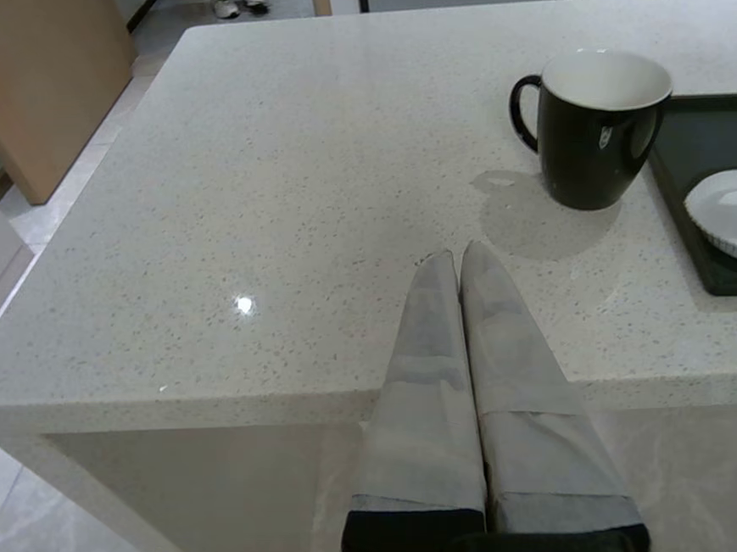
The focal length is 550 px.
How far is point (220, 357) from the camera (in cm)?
37.4
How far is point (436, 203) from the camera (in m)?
0.466
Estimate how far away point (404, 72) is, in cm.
63.0
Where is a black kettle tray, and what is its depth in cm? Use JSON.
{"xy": [724, 132], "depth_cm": 49.2}
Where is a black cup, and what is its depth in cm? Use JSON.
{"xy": [604, 87], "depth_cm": 42.3}
